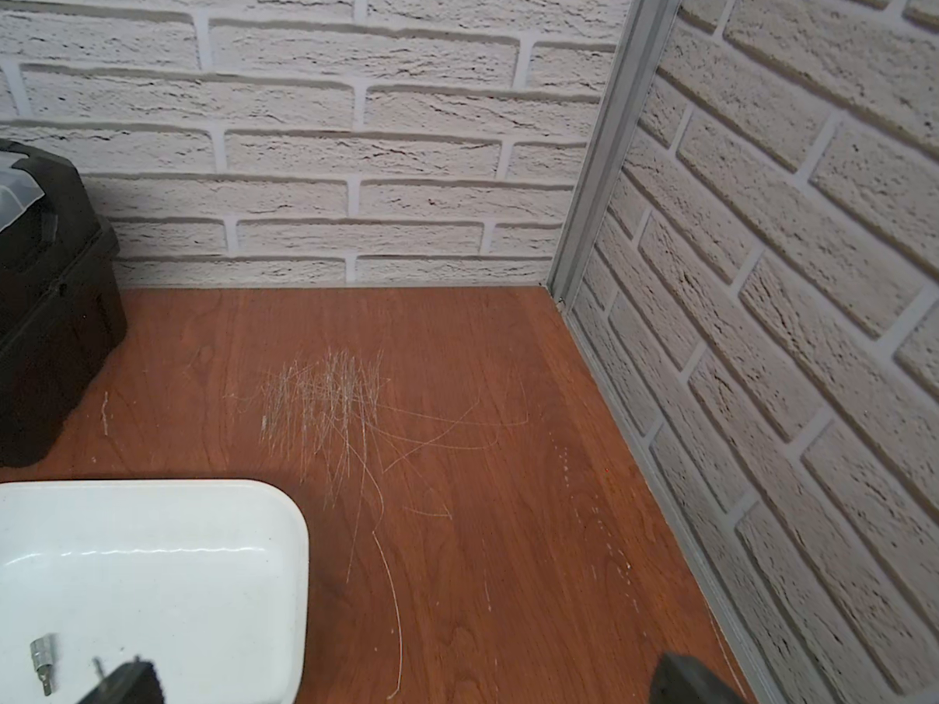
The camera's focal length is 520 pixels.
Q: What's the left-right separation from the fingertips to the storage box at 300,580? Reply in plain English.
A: The arm's lateral step to align the jaws with the storage box at 300,580 is 70 mm to the left.
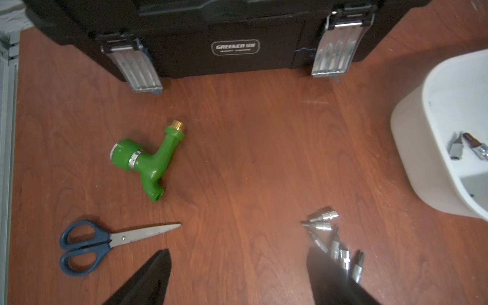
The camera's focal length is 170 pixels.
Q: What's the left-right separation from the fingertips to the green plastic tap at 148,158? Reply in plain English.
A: The arm's lateral step to align the jaws with the green plastic tap at 148,158 is 124 mm to the left.
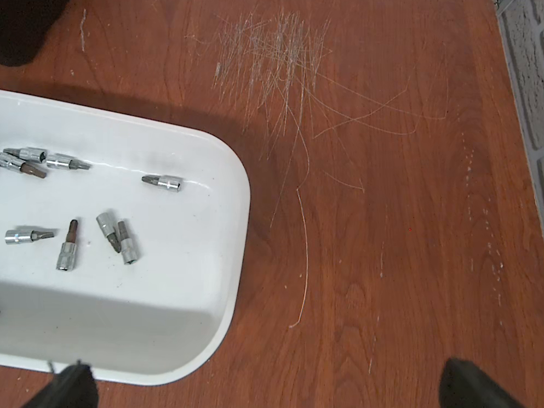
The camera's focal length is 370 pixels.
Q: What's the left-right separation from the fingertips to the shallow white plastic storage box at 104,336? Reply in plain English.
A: The arm's lateral step to align the jaws with the shallow white plastic storage box at 104,336 is 126 mm to the left.
